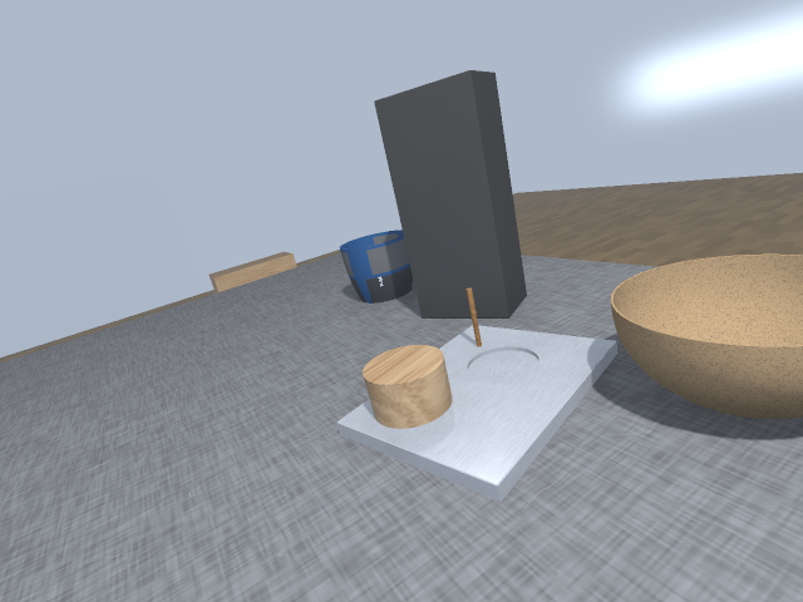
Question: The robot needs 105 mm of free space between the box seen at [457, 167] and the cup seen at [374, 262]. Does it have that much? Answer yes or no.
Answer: No.

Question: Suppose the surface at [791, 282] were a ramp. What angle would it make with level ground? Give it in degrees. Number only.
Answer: 78

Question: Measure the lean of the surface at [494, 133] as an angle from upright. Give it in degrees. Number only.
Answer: 0

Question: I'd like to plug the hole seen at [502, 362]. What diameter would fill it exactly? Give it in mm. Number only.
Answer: 50

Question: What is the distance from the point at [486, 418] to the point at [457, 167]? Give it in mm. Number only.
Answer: 222

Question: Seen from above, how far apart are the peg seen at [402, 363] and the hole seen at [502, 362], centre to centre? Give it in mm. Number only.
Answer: 73

